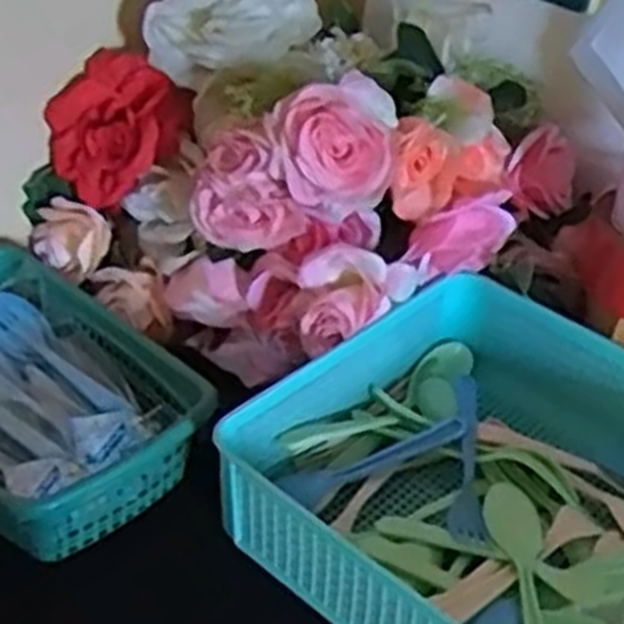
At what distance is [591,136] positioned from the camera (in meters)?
0.75

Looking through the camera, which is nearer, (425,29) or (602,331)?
(602,331)

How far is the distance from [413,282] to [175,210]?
0.618 ft

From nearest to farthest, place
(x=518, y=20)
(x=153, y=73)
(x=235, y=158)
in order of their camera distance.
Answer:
(x=235, y=158) → (x=153, y=73) → (x=518, y=20)

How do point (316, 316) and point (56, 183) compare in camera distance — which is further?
point (56, 183)

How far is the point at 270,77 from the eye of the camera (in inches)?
26.28

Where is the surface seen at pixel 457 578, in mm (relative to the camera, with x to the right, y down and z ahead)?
(82, 149, 564)

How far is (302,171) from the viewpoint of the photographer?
62.3 cm

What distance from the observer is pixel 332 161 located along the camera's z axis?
619 millimetres

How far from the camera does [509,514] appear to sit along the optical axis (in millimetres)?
599

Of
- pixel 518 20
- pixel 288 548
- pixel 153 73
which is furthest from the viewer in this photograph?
pixel 518 20

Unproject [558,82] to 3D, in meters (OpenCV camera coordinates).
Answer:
(0.189, -0.176, 0.749)

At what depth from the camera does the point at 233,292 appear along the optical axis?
699 millimetres

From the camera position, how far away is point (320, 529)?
531mm

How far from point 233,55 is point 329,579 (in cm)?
34.9

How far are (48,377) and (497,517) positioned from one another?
31.1cm

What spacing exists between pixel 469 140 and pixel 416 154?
0.04 metres

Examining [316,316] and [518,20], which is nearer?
[316,316]

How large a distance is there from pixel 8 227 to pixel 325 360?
0.28 meters

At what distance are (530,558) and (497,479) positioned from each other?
0.236 ft

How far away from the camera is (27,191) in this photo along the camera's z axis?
741 mm

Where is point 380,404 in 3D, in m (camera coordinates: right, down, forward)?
(0.046, 0.062, 0.676)

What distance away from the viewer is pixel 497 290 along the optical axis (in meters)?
0.70
